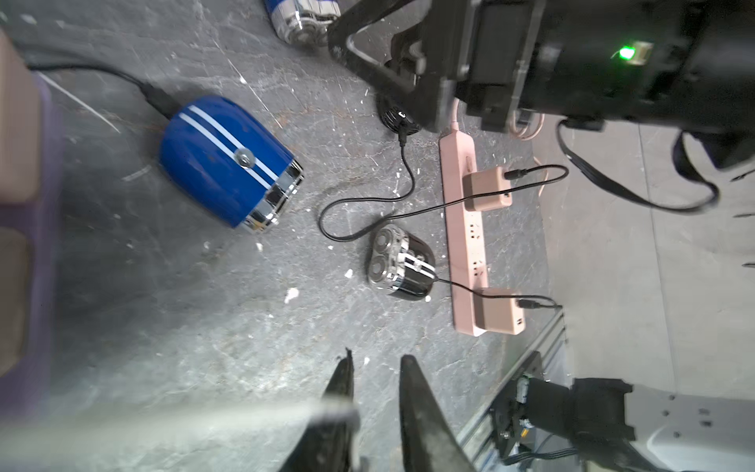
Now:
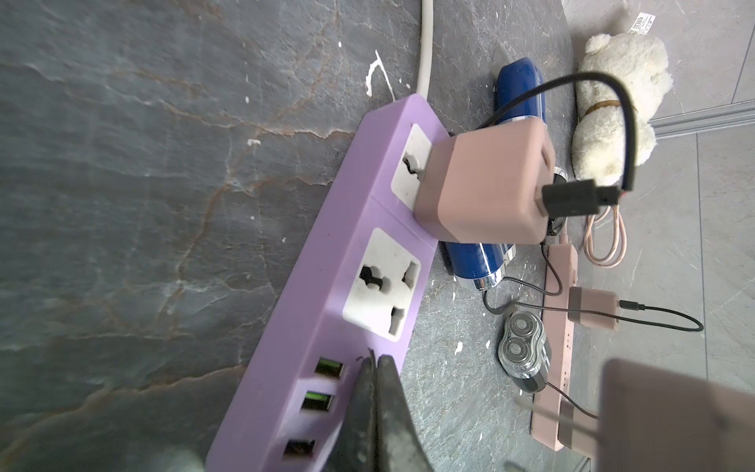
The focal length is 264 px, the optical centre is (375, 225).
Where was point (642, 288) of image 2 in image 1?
[583, 143]
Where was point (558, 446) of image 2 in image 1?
[477, 331]
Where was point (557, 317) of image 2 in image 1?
[456, 211]
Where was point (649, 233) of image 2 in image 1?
hidden
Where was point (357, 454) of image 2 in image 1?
on the gripper
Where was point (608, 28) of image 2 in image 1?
out of view
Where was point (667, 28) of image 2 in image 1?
out of view
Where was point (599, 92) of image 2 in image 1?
out of view
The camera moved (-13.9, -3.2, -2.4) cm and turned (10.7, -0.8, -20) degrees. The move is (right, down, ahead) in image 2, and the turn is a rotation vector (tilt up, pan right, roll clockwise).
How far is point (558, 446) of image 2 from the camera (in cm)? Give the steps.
In image 1: (477, 331)
Lens distortion: small, but non-square pixels can throw off triangulation
Depth ≈ 29.6 cm
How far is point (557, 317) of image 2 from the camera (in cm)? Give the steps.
In image 1: (456, 211)
Lens distortion: small
Corrected for the turn = (456, 211) rotated by (-10.7, 0.8, 20) degrees = (453, 290)
Shift in x = 453 − 557 = -104 px
Pixels from centre = 453 − 375 = 78 px
Depth = (focal length × move right − pixels from centre × move ahead) / shift = (264 × (-13.9) − 78 × (-2.4)) / (-104) = (-3669.6 − (-187.2)) / (-104) = -3482.4 / (-104) = 33.5 cm
